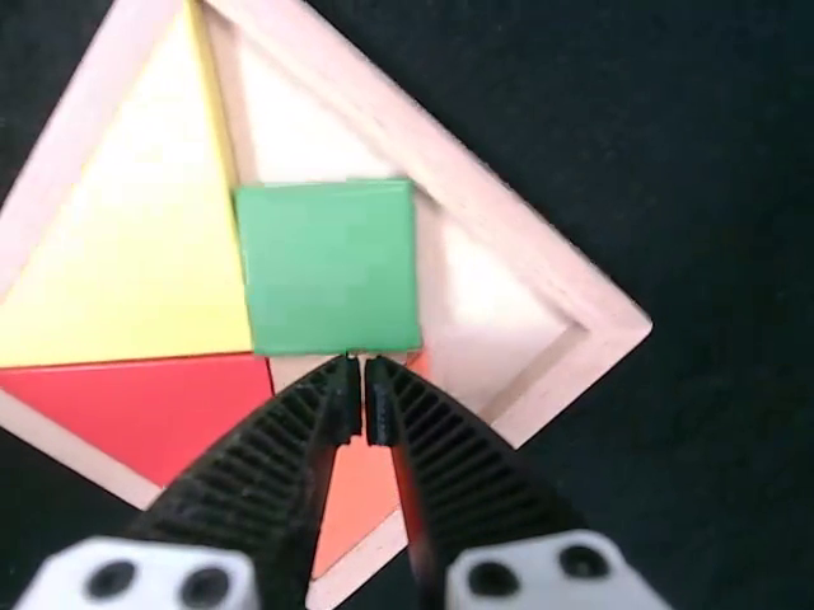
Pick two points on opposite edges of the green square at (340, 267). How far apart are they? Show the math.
True size ≈ 3.8 cm
Edges: (243, 271), (415, 264)
Apparent size = sqrt((415 - 243)^2 + (271 - 264)^2) = 172 px
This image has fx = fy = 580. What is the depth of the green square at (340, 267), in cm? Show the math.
Distance from the camera = focal length * true size / apparent size = 580 * 3.8 / 172 = 12.8 cm
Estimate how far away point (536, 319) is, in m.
0.13
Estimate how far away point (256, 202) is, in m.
0.12
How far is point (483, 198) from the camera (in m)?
0.12
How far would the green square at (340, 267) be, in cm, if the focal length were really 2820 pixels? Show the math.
Distance from the camera = focal length * true size / apparent size = 2820 * 3.8 / 172 = 62.3 cm
